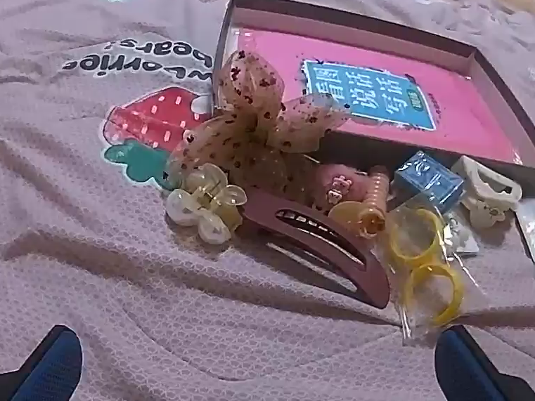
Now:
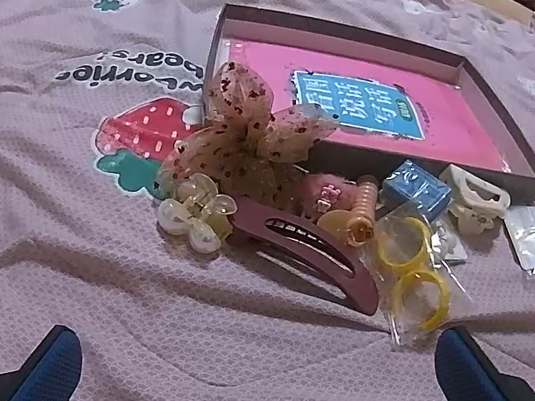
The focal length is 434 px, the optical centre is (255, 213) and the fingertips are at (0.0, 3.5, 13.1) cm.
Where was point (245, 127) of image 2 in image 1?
[256, 116]
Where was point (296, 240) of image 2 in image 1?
[307, 231]
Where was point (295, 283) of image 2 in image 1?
[306, 275]
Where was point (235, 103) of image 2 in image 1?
[245, 92]
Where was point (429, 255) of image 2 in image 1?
[441, 247]
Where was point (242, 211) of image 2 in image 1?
[253, 201]
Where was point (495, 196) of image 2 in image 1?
[507, 189]
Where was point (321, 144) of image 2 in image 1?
[332, 134]
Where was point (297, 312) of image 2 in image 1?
[308, 304]
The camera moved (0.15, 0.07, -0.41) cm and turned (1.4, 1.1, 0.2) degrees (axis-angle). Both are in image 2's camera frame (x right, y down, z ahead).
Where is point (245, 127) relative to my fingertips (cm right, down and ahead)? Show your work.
Same point in image 1: (256, 116)
Lens distortion: small
Corrected for the turn = (256, 116) rotated by (-1.4, -1.1, -0.2) degrees = (247, 127)
Shift in x = 247 − 245 = 2 px, too small to triangulate
Depth by eye ≈ 25.7 cm
Right of the camera = (x − centre x) × depth ÷ focal length = (245 − 255) × 25.7 ÷ 434 = -0.6 cm
Down from the camera = (y − centre y) × depth ÷ focal length = (127 − 213) × 25.7 ÷ 434 = -5.1 cm
Offset = (right, down, depth) − fingertips = (-0.6, -5.1, 25.7) − (0.0, 3.5, 13.1) = (-0.6, -8.6, 12.6) cm
Is that point where the fingertips would close? no
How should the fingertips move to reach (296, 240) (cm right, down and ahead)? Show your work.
Same point in image 1: (307, 231)
Lens distortion: small
Corrected for the turn = (307, 231) rotated by (-1.4, -1.1, -0.2) degrees = (299, 241)
Shift in x = 299 − 296 = 3 px, too small to triangulate
Depth by eye ≈ 25.5 cm
Right of the camera = (x − centre x) × depth ÷ focal length = (296 − 255) × 25.5 ÷ 434 = 2.4 cm
Down from the camera = (y − centre y) × depth ÷ focal length = (240 − 213) × 25.5 ÷ 434 = 1.6 cm
Offset = (right, down, depth) − fingertips = (2.4, 1.6, 25.5) − (0.0, 3.5, 13.1) = (2.4, -1.9, 12.4) cm
Is that point where the fingertips would close? no
